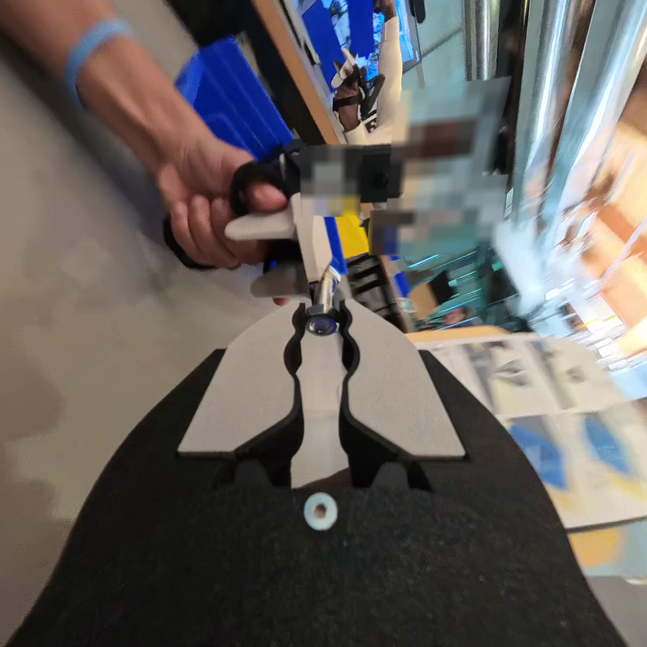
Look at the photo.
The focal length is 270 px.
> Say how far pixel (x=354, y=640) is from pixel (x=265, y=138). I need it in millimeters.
553
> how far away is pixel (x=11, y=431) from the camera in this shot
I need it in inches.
5
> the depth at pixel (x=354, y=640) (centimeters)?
4
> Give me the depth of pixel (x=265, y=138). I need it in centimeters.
45
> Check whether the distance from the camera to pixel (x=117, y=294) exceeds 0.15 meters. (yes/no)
Yes.
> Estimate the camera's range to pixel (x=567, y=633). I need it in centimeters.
4
